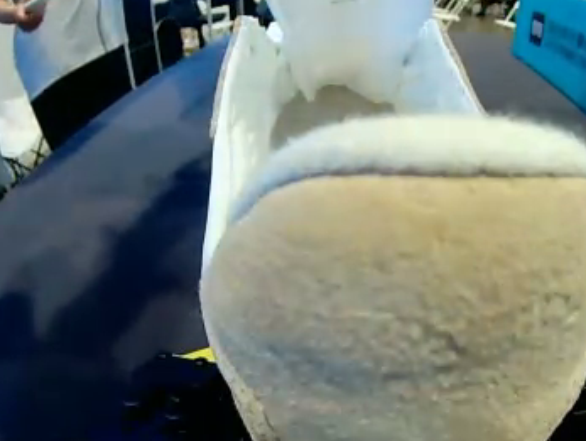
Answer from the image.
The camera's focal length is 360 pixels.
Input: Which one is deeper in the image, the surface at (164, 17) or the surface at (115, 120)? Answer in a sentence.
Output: It's the surface at (164, 17).
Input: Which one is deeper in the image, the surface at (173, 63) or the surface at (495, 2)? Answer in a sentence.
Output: It's the surface at (495, 2).
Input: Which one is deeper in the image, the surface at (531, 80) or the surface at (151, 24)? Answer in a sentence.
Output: It's the surface at (151, 24).
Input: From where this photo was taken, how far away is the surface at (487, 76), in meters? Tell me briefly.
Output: Approximately 0.40 m.
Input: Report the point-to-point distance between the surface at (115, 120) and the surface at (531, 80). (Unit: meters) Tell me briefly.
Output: Approximately 0.57 m.
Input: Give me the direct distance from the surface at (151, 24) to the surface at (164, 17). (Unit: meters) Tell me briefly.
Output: Close to 0.40 m.
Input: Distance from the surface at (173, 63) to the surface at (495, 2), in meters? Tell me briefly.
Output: Close to 5.23 m.
